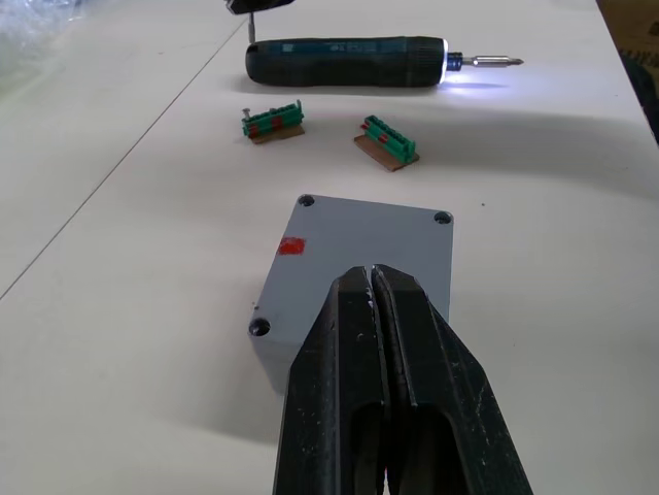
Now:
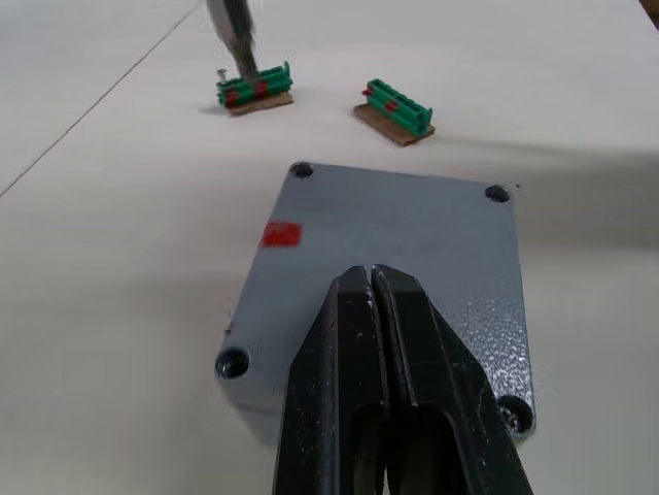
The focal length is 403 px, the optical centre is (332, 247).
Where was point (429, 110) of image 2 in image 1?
[413, 143]
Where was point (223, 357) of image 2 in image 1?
[254, 324]
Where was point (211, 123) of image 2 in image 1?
[237, 151]
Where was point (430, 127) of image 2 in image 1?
[416, 155]
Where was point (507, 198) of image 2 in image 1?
[449, 220]
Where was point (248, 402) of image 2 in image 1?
[269, 350]
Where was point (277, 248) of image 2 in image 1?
[288, 255]
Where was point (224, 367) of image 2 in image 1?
[255, 330]
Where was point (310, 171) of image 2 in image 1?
[312, 201]
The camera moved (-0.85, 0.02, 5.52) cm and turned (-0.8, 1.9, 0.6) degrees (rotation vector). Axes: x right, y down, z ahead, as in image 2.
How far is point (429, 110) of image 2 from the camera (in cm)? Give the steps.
In image 1: (413, 143)
Lens distortion: small
Corrected for the turn = (413, 143) rotated by (0.8, -1.9, -0.6) degrees = (398, 137)
Parallax in x = 398 - 429 = -31 px
Pixels from centre = 398 - 332 = 66 px
Depth = (focal length · move right - pixels from centre · move ahead) / parallax = (403 · (-0.85) - 66 · 5.52) / (-31) = (-342.55 - 364.32) / (-31) = -706.87 / (-31) = 22.8 cm
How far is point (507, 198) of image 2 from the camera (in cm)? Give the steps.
In image 1: (449, 220)
Lens distortion: small
Corrected for the turn = (449, 220) rotated by (0.8, -1.9, -0.6) degrees = (434, 213)
Parallax in x = 434 - 507 = -73 px
Pixels from centre = 434 - 332 = 102 px
Depth = (focal length · move right - pixels from centre · move ahead) / parallax = (403 · (-0.85) - 102 · 5.52) / (-73) = (-342.55 - 563.04) / (-73) = -905.59 / (-73) = 12.4 cm
